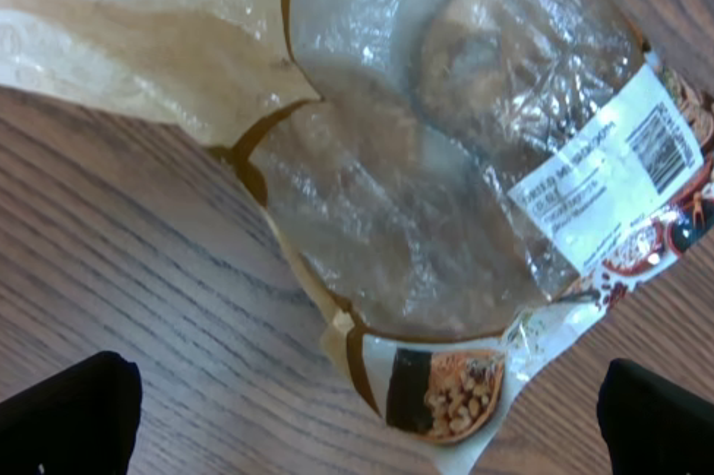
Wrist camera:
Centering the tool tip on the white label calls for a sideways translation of 7.2 cm right.
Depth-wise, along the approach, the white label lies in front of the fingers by 4.9 cm.
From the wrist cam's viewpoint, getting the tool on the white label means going up.
